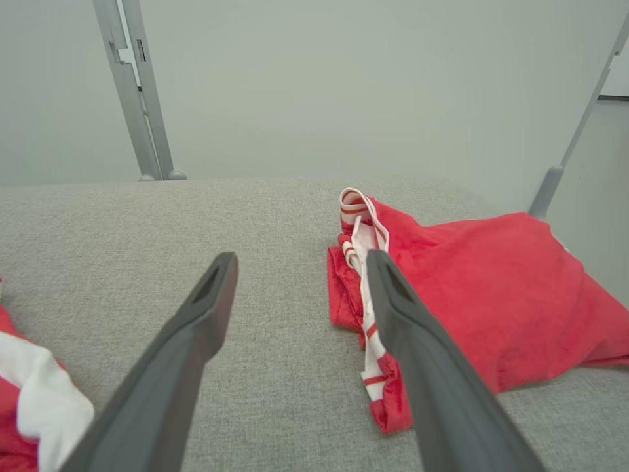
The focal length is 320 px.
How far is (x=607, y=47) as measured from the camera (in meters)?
0.680

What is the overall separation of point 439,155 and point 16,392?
819 millimetres

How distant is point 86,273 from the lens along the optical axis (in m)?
0.243

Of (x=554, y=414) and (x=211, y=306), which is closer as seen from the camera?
(x=211, y=306)

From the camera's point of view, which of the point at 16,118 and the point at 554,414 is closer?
the point at 554,414

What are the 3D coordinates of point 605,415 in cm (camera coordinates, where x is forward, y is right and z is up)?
(18.7, 16.5, -10.2)

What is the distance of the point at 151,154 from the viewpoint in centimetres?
68.6

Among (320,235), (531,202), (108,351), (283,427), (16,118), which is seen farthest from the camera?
(531,202)

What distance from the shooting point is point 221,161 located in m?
0.724

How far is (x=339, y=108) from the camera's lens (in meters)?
0.691

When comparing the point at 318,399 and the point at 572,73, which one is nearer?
the point at 318,399

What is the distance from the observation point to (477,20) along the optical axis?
63.0 cm

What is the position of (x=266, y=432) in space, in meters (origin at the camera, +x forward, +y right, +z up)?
(0.165, -0.025, -0.102)

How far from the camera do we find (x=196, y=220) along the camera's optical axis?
31.7cm

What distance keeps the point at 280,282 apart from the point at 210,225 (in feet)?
0.346

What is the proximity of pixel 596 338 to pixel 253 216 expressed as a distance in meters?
0.278

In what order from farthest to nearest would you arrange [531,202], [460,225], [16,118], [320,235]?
1. [531,202]
2. [16,118]
3. [320,235]
4. [460,225]

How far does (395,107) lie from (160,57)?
1.591 ft

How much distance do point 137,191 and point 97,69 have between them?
1.264 ft

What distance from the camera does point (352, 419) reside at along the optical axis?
0.174m

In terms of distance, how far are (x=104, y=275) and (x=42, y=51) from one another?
58.5 cm

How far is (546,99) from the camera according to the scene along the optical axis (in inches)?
28.80

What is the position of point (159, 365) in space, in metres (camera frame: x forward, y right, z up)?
(0.063, -0.031, -0.026)
